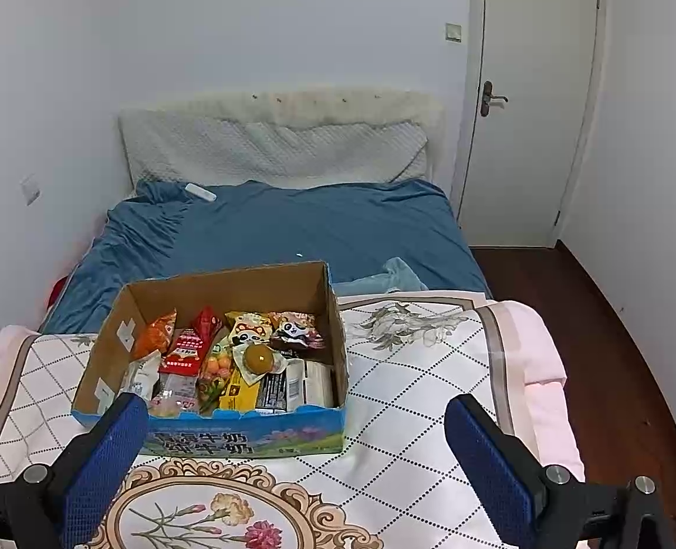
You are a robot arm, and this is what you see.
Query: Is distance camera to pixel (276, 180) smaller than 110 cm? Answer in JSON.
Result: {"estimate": false}
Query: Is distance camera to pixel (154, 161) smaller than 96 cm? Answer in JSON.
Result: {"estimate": false}
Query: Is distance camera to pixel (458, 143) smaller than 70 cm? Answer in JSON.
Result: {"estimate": false}
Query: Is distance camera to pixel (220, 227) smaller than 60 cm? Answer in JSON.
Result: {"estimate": false}
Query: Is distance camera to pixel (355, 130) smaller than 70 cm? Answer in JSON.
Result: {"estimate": false}
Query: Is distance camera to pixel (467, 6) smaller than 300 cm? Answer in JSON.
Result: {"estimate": true}
